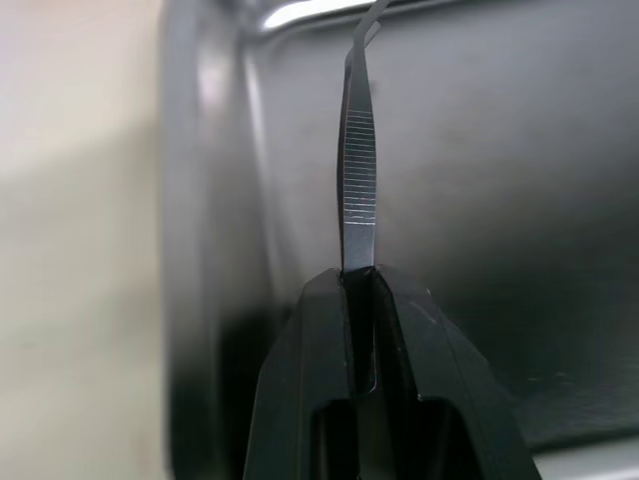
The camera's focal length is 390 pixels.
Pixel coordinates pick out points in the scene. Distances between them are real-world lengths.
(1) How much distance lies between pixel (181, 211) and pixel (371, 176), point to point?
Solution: 2.9 inches
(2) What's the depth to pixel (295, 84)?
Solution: 6.6 inches
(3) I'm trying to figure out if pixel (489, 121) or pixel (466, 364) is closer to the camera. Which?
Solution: pixel (466, 364)
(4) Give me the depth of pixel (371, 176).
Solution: 3.9 inches
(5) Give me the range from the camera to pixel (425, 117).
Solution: 6.1 inches
